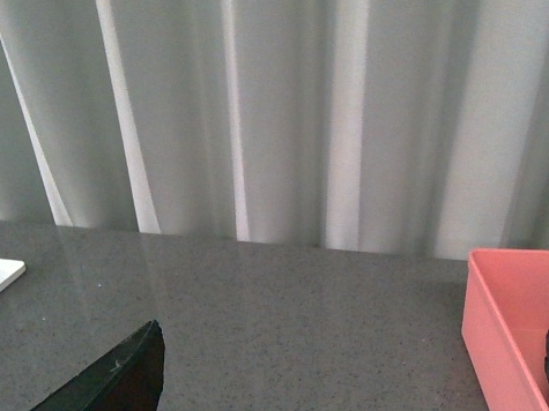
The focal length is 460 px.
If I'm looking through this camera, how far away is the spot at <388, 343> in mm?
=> approx. 503 millimeters
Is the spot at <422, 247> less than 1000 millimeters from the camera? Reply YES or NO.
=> YES
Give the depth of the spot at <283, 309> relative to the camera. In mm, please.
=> approx. 566 millimeters
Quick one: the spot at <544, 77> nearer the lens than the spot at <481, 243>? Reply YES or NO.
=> YES
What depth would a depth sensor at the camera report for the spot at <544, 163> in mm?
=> approx. 602 millimeters
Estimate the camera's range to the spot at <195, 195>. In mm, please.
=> approx. 735 millimeters
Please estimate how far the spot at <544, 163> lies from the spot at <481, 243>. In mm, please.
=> approx. 137 millimeters
